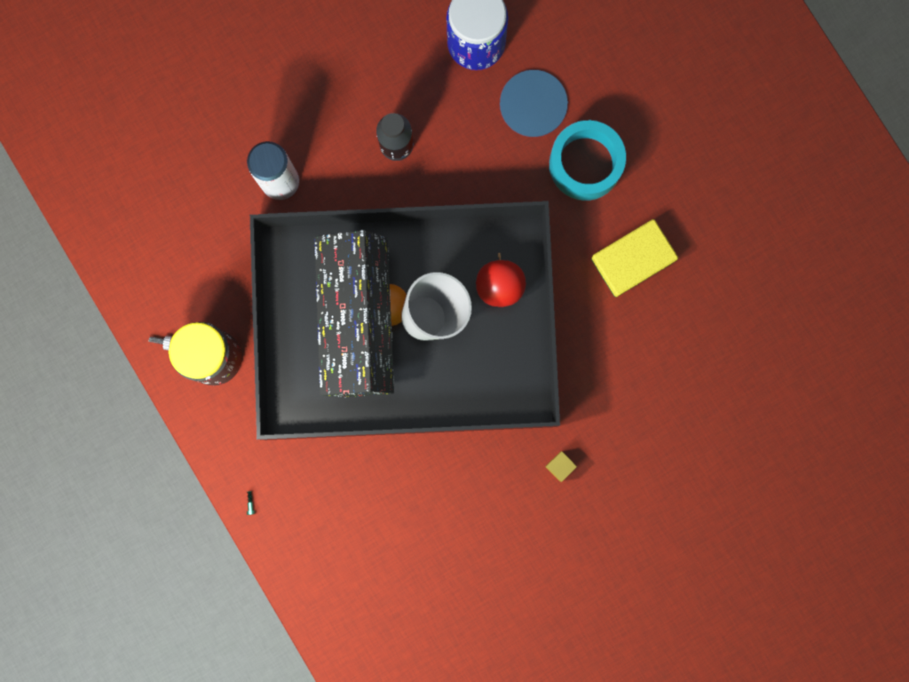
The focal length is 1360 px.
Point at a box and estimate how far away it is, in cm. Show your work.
Position in the image: (353, 314)
Opposite edges: (350, 231), (357, 395)
Size in pixels = √((357 − 350)² + (395 − 231)²) = 164 px
Physical size ≈ 21.3 cm
Distance from the camera = focal length × physical size / size in pixels = 1360 × 21.3 / 164 = 176.6 cm
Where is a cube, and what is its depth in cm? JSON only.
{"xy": [560, 466], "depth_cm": 183.7}
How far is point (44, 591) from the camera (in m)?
2.705
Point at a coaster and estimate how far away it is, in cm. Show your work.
Position in the image: (533, 103)
Opposite edges: (500, 103), (566, 103)
Size in pixels = 566 − 500 = 66 px
Physical size ≈ 9.3 cm
Distance from the camera = focal length × physical size / size in pixels = 1360 × 9.3 / 66 = 191.6 cm
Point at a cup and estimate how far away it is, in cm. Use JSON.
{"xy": [436, 307], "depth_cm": 184.3}
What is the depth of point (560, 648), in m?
1.844
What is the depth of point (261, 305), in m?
1.862
